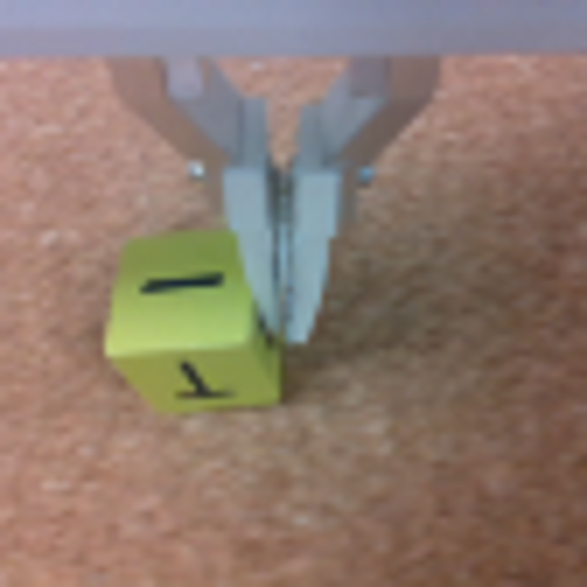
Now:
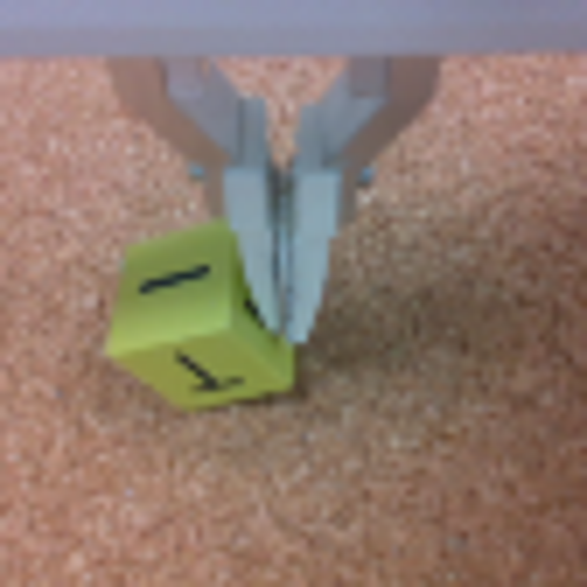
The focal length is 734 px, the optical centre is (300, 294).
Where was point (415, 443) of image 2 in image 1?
[63, 486]
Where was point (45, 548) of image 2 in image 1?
out of view
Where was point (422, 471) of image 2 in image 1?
[66, 514]
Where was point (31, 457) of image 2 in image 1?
out of view
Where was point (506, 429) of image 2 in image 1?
[149, 462]
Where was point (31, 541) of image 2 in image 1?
out of view
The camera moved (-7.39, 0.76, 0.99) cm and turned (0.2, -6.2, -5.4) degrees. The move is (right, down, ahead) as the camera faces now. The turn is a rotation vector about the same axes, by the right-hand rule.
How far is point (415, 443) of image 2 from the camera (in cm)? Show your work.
Same point in image 1: (63, 486)
Lens distortion: small
With the camera's turn undone = (63, 486) rotated by (-0.2, 6.2, 5.4) degrees = (131, 464)
Parallax in x = 131 - 415 = -284 px
Pixels from centre = 131 - 300 = -169 px
Depth = (focal length · move right - pixels from centre · move ahead) / parallax = (734 · (-7.39) - (-169) · 0.99) / (-284) = (-5424.26 - (-167.31)) / (-284) = -5256.95 / (-284) = 18.5 cm
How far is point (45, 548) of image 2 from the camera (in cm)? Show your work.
Same point in image 1: out of view, so can't triangulate
Depth ≈ 19.1 cm
